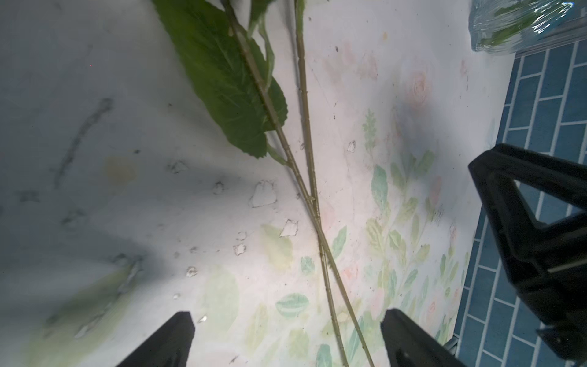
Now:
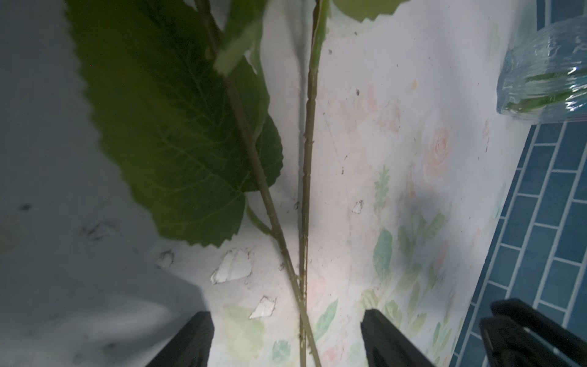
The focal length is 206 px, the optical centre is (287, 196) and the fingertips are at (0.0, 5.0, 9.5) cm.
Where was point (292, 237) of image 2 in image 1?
[303, 172]
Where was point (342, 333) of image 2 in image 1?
[354, 255]
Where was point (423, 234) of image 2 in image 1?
[414, 170]
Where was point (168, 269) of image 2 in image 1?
[221, 195]
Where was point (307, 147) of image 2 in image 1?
[303, 97]
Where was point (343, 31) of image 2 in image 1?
[318, 0]
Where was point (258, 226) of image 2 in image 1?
[277, 159]
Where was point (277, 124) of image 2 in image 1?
[279, 81]
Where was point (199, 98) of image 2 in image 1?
[228, 64]
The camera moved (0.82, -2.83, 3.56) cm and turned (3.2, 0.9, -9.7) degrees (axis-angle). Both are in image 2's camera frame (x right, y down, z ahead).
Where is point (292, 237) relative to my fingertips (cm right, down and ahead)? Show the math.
Match in image 1: (303, 172)
Lens distortion: small, but non-square pixels can throw off triangulation
Depth: about 11.9 cm
Right of the camera: about 0.3 cm
Down from the camera: about 2.2 cm
Offset = (right, down, depth) - fingertips = (0.3, 2.2, 11.9) - (0.0, 5.0, 9.5) = (0.3, -2.8, 2.4) cm
Between the fingers? no
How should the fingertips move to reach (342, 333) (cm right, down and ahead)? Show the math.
Match in image 1: (354, 255)
Lens distortion: small, but non-square pixels can throw off triangulation
Depth: about 17.3 cm
Right of the camera: about 4.7 cm
Down from the camera: about 10.7 cm
Offset = (right, down, depth) - fingertips = (4.7, 10.7, 17.3) - (0.0, 5.0, 9.5) = (4.7, 5.7, 7.8) cm
Between the fingers? no
